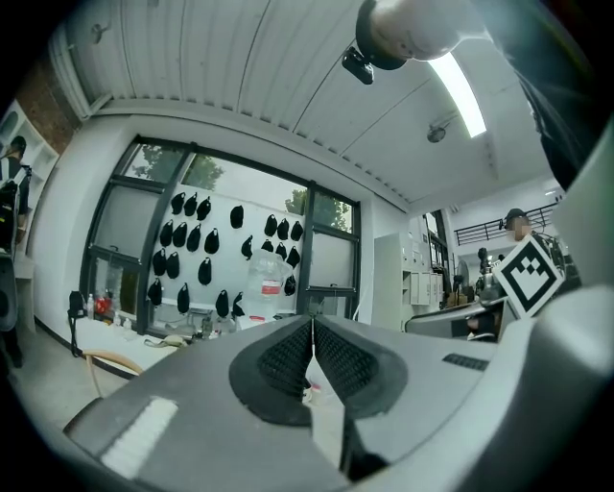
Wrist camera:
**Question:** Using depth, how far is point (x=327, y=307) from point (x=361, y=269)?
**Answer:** 0.74 m

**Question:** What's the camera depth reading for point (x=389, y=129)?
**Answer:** 1.29 m

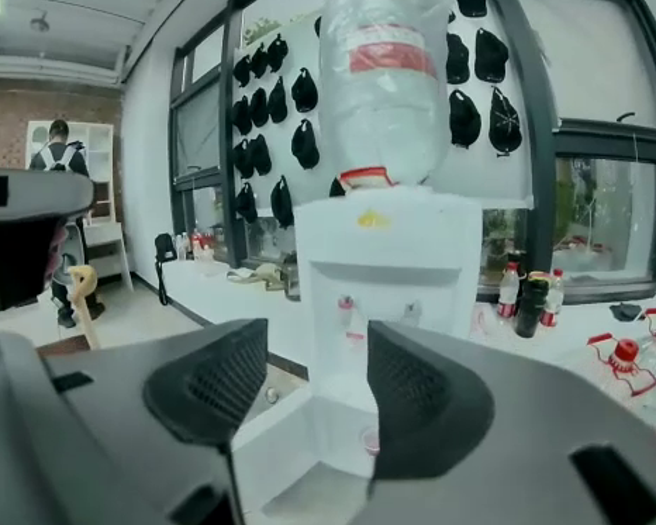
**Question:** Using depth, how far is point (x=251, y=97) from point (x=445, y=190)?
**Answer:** 1.27 m

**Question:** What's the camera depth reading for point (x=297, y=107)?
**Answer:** 0.94 m

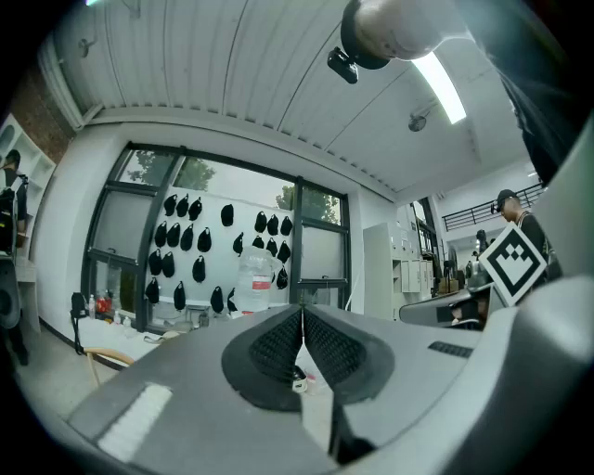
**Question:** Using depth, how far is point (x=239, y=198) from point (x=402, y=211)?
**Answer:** 3.39 m

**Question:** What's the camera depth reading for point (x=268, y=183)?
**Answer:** 1.84 m

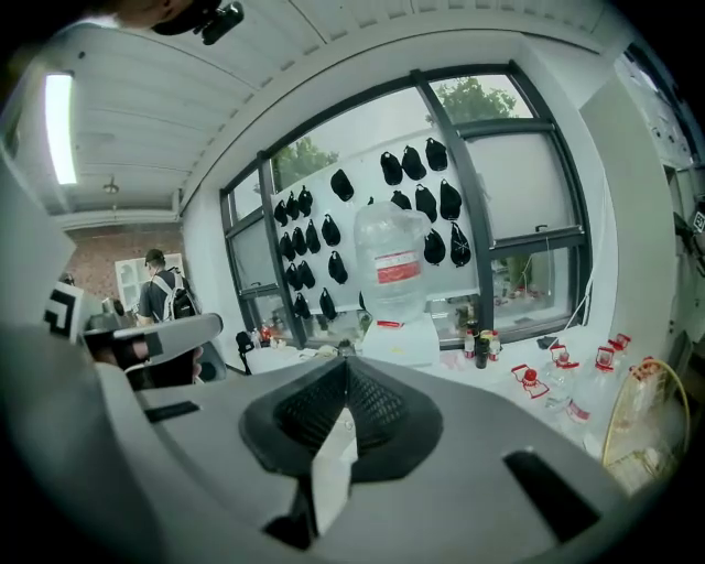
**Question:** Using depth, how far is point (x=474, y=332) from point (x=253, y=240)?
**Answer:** 2.17 m

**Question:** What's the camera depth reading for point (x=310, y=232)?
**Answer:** 1.39 m

